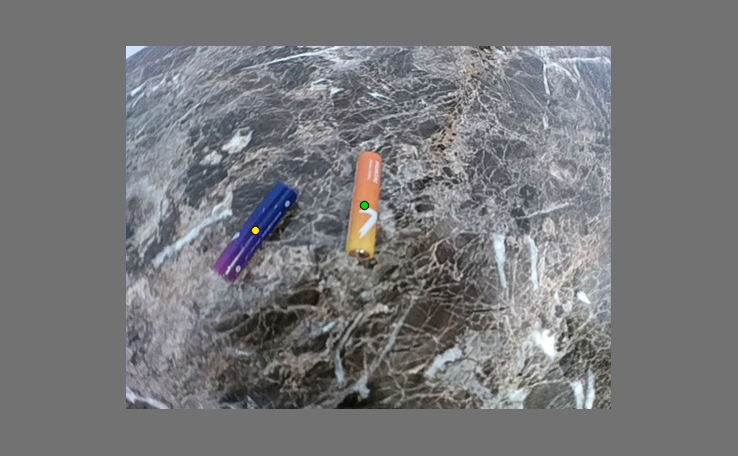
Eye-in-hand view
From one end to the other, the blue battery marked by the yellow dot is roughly 0.042 m.
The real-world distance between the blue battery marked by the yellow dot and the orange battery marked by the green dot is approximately 0.042 m.
